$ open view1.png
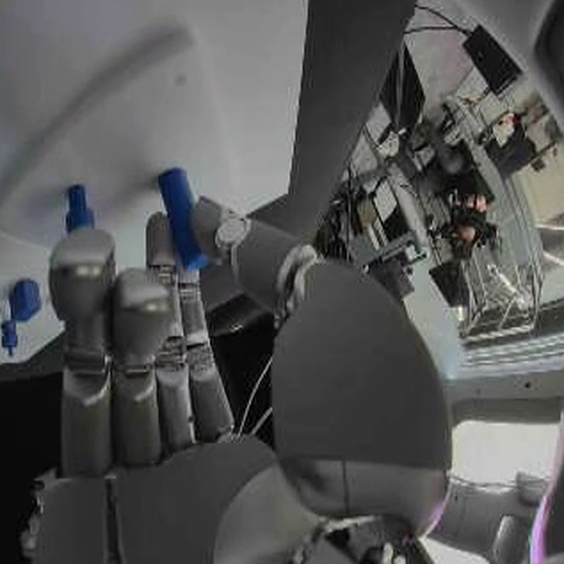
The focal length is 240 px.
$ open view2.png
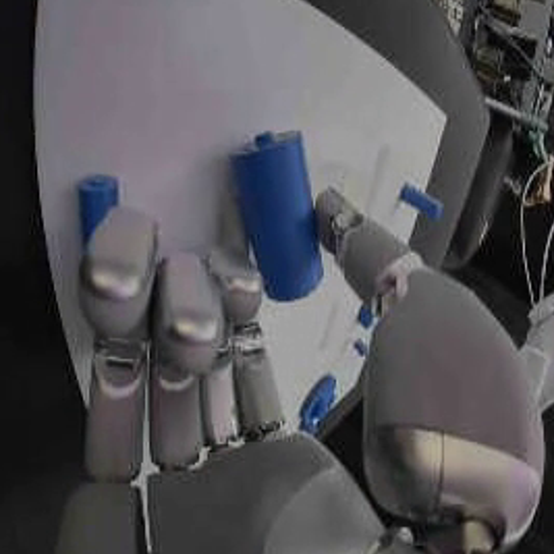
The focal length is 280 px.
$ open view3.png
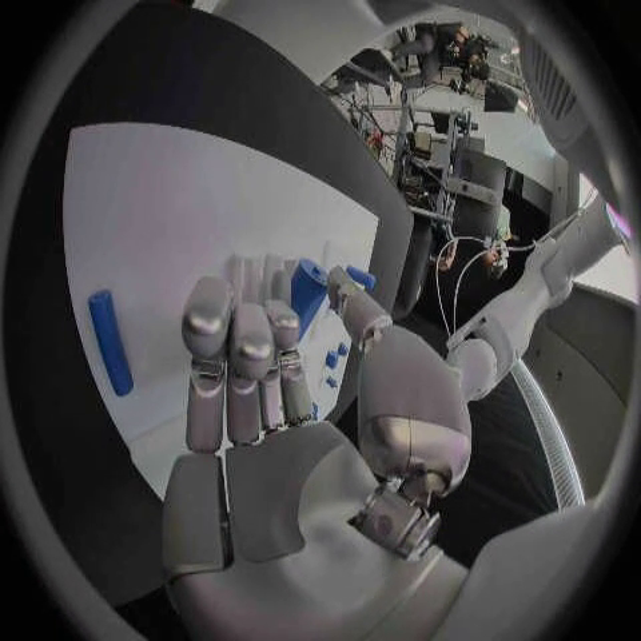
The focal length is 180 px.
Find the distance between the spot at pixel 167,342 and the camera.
9.6 centimeters
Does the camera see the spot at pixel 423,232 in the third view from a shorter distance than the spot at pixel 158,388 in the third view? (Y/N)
N
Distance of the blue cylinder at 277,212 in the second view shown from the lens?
11.8 centimeters
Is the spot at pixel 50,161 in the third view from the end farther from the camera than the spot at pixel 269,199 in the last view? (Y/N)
N
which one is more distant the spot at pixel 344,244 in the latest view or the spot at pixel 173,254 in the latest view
the spot at pixel 344,244 in the latest view
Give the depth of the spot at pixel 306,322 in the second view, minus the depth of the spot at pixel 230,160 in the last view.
14.4 centimeters
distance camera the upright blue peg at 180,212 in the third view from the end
10.6 centimeters
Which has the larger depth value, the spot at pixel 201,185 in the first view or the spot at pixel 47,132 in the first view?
the spot at pixel 201,185 in the first view
